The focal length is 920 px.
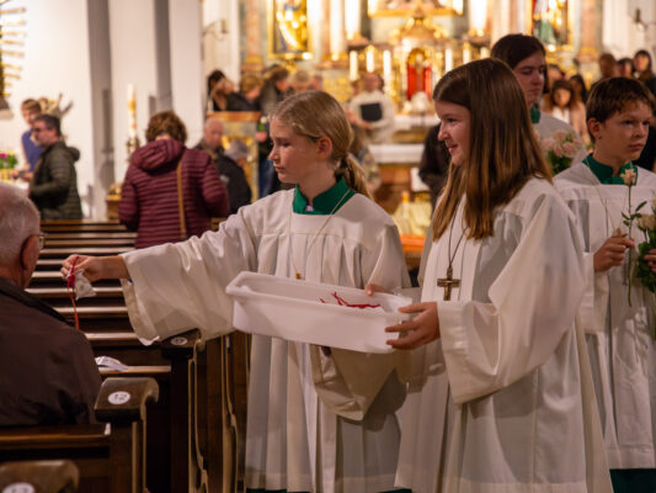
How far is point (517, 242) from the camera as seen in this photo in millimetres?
2449

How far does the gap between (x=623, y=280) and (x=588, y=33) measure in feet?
50.9

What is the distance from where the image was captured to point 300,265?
2.92 m

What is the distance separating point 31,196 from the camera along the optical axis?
8.22 m

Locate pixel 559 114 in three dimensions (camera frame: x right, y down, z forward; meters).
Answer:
(2.78, -1.59, 11.09)

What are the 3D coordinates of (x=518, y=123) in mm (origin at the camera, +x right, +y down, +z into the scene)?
(511, -328, 2470)

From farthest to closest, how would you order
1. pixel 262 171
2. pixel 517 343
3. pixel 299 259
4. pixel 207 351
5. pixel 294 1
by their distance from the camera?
pixel 294 1 > pixel 262 171 > pixel 207 351 > pixel 299 259 > pixel 517 343

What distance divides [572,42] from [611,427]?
1570 cm

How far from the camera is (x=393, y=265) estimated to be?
2855 millimetres

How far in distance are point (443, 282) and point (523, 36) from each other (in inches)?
63.8

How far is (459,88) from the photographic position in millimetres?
2466

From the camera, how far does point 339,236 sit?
290cm

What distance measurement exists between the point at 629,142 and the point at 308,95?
3.97 feet

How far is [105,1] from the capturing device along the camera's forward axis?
41.7ft

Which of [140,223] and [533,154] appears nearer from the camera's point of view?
[533,154]

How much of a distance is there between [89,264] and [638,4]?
16280mm

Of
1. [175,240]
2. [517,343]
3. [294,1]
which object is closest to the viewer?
[517,343]

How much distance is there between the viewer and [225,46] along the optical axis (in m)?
18.0

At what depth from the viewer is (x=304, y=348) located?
2.88 meters

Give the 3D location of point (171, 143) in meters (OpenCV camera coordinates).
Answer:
(-0.93, -0.61, 5.54)

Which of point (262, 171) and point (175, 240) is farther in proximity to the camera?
point (262, 171)

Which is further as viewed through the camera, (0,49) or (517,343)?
(0,49)

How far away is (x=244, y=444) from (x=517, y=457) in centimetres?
208
